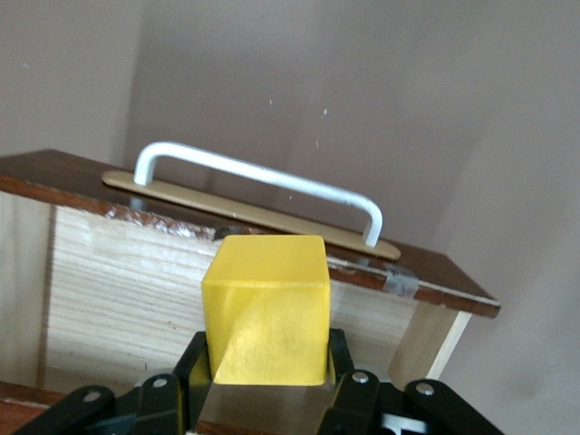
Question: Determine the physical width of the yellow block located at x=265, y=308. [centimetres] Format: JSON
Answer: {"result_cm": 4.9}

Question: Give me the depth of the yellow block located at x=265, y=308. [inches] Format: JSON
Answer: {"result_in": 5.3}

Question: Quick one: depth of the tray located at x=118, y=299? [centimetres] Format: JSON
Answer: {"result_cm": 28.8}

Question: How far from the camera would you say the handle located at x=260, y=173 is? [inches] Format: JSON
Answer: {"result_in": 8.9}

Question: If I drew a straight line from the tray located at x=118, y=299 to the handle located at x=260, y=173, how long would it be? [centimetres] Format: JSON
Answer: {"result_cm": 16.8}

